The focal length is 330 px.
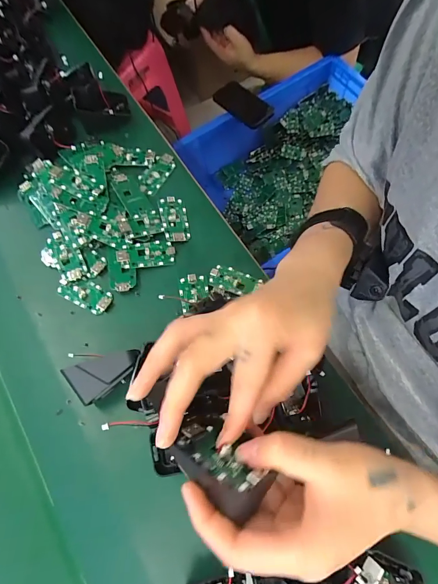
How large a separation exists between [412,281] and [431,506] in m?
0.160

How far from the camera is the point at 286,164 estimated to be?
0.902 meters

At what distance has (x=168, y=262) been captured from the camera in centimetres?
38.8

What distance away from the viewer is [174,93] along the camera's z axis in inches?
46.87

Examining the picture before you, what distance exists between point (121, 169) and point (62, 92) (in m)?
0.132

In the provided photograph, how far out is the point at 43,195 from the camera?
417 mm

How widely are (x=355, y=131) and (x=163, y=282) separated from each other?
0.812 feet

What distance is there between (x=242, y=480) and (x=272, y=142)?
919 millimetres

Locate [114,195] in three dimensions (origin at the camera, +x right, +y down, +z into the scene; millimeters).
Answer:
(-126, -114, 418)

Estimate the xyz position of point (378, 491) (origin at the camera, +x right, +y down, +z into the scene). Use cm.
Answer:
(8.9, 11.1, 16.7)

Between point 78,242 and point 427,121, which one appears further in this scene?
point 78,242

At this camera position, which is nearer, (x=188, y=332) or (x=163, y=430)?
(x=163, y=430)

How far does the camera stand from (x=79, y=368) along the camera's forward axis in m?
0.296

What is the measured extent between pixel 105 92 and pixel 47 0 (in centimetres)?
23.6

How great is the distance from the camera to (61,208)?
405 mm

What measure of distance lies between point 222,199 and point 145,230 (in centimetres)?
54.6

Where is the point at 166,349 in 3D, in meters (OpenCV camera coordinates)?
(-0.033, 0.038, 0.208)

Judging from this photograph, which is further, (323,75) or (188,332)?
(323,75)

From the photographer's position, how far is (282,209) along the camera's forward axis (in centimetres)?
82.7

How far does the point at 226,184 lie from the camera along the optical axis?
0.918 metres

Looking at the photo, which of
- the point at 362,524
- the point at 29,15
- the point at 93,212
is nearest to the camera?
the point at 362,524

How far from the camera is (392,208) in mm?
278

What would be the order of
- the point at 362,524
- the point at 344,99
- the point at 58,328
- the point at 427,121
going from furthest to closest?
1. the point at 344,99
2. the point at 58,328
3. the point at 427,121
4. the point at 362,524
